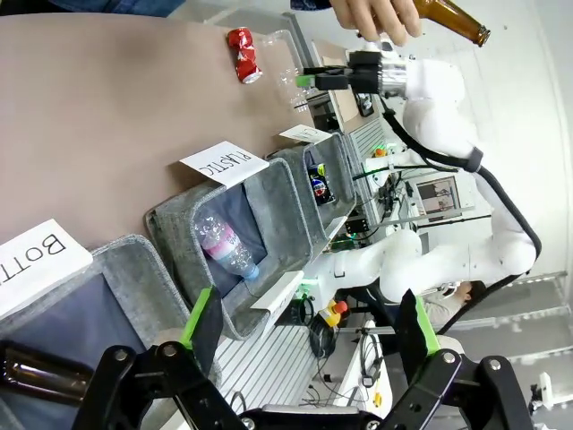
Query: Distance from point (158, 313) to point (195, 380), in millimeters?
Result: The distance is about 350 millimeters.
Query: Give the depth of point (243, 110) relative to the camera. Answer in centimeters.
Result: Roughly 69 centimeters from the viewpoint.
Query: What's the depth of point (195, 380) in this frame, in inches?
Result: 3 inches from the camera.
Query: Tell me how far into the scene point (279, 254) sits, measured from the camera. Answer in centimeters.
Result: About 70 centimeters from the camera.
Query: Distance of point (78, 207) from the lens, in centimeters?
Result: Looks like 36 centimeters.
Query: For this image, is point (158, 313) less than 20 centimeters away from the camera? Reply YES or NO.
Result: NO.
